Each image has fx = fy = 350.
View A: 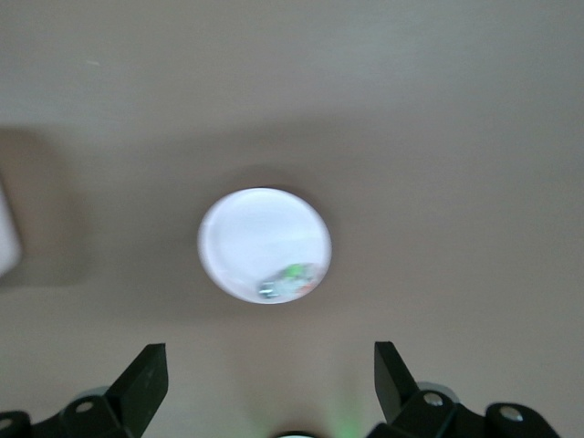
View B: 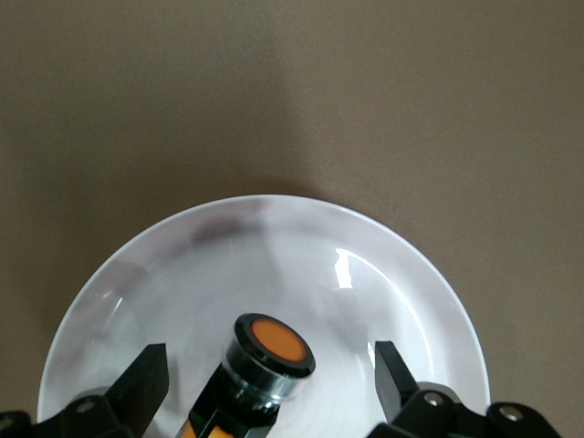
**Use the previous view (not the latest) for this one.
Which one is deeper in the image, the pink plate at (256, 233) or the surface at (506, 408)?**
the pink plate at (256, 233)

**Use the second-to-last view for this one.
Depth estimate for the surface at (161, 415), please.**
approximately 0.674 m

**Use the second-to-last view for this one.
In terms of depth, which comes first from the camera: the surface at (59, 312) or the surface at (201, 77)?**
the surface at (201, 77)

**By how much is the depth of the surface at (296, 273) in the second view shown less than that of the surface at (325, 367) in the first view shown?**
0.450 m

